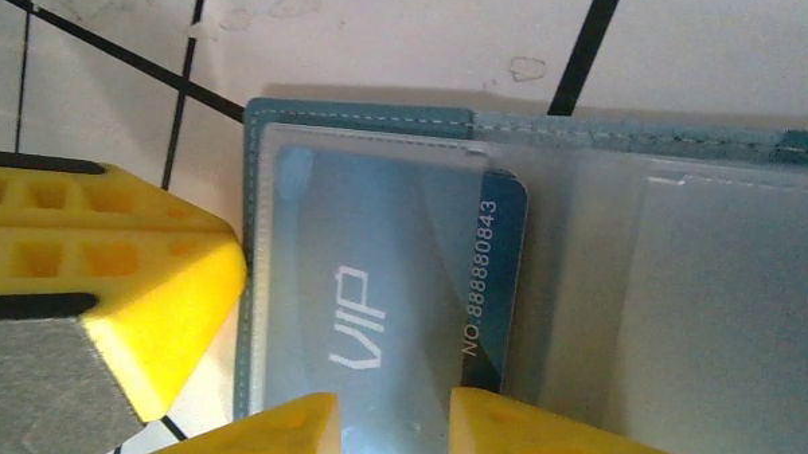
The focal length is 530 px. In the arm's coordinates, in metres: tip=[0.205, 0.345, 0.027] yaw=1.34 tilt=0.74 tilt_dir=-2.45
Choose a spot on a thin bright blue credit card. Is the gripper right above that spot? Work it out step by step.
Thin bright blue credit card: pixel (395, 258)
Going straight down, the gripper lands at: (417, 404)
Gap right in the picture ~ -0.003 m
Gap up in the picture ~ 0.027 m
Picture right, in the arm's axes = (cos(yaw), sin(yaw)) = (cos(1.34), sin(1.34)) = (0.229, 0.973)
Picture up, in the arm's axes = (-sin(yaw), cos(yaw)) = (-0.973, 0.229)
Move = gap right * picture right + gap up * picture up = -0.003 * (0.229, 0.973) + 0.027 * (-0.973, 0.229) = (-0.027, 0.003) m
New position = tip + move = (0.205, 0.345) + (-0.027, 0.003) = (0.178, 0.348) m
Distance to move = sqrt((-0.027)**2 + 0.003**2) = 0.027 m
Lined up (within 0.02 m)? 0.027 >= 0.02, so no
